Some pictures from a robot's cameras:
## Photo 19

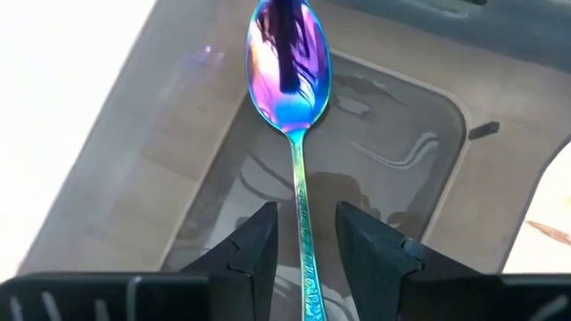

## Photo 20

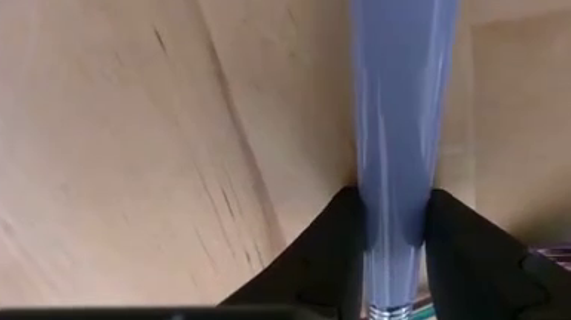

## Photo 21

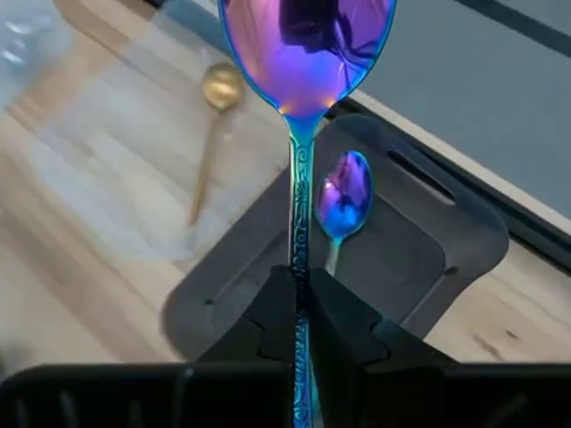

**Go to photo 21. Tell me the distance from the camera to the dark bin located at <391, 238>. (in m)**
0.318 meters

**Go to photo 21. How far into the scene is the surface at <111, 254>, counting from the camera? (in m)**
0.332 meters

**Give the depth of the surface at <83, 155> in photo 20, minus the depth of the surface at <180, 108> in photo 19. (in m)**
-0.087 meters

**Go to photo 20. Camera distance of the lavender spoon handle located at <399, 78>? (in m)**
0.075 meters

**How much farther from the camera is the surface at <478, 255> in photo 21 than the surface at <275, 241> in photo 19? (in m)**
0.219 meters

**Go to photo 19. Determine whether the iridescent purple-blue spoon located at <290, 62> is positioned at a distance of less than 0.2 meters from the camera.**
yes

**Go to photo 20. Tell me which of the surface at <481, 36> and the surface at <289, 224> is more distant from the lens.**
the surface at <289, 224>

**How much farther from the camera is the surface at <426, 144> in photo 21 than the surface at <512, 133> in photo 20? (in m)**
0.253 meters

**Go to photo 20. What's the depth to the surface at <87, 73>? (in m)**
0.081 meters

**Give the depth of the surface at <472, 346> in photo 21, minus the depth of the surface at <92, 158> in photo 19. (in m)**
0.112 meters

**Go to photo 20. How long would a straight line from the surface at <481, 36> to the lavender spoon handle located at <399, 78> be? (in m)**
0.014 meters

